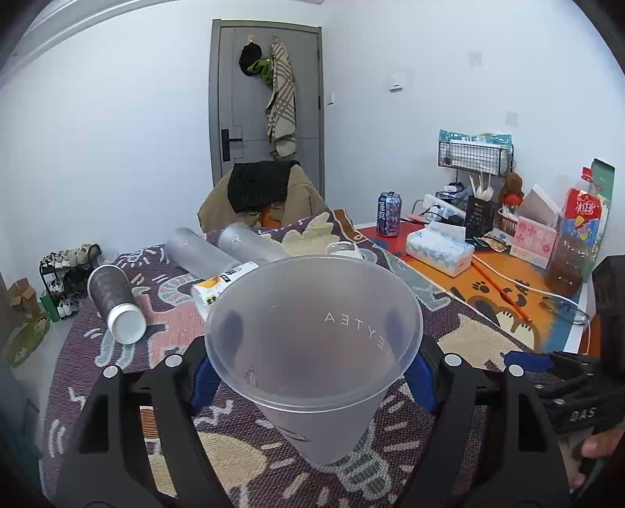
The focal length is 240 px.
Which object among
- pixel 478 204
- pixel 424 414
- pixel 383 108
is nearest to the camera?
pixel 424 414

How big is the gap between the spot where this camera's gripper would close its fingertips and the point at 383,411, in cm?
16.5

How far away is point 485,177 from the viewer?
59.6 centimetres

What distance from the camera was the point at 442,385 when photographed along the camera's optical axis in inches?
2.63

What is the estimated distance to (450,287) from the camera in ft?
1.348

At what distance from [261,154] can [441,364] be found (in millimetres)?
1830

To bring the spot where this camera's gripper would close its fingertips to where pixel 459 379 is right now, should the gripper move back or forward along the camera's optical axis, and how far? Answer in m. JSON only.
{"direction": "back", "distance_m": 0.068}

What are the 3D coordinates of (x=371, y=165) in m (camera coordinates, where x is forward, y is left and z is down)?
(1.391, -0.361, -0.526)

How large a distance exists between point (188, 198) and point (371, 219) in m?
1.301

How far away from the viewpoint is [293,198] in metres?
0.972

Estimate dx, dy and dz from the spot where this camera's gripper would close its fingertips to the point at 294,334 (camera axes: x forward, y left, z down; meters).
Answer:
(-0.004, 0.010, 0.012)

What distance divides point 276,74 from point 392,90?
84.8 cm

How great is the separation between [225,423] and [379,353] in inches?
7.18

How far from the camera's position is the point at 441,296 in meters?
0.366

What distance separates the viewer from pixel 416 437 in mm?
165

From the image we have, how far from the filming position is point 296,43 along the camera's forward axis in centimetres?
139.0

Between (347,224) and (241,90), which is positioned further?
(241,90)

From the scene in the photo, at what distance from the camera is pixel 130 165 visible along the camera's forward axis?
1.260 metres

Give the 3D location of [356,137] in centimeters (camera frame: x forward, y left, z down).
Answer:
(145.6, -29.0, -74.6)

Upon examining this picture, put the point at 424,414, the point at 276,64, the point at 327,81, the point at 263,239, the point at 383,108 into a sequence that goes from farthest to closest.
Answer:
the point at 327,81 > the point at 276,64 > the point at 383,108 > the point at 263,239 > the point at 424,414

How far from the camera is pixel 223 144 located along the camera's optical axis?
5.022 feet

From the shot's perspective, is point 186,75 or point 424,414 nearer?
point 424,414

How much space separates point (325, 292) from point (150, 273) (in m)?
0.487

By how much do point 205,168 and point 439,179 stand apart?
1500 millimetres

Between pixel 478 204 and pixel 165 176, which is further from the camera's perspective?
pixel 165 176

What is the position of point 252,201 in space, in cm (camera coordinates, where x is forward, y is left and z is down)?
(103.8, 27.1, -22.0)

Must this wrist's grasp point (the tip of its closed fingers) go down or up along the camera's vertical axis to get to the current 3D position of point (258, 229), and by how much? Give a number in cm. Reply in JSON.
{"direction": "up", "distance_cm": 8.8}
